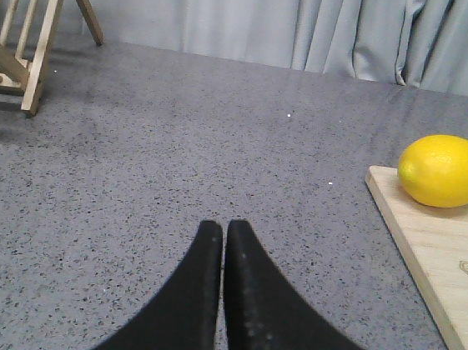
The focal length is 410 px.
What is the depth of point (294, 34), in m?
0.72
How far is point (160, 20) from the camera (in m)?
0.72
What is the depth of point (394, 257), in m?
0.34
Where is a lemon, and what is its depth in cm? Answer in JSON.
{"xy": [445, 171], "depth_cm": 35.0}
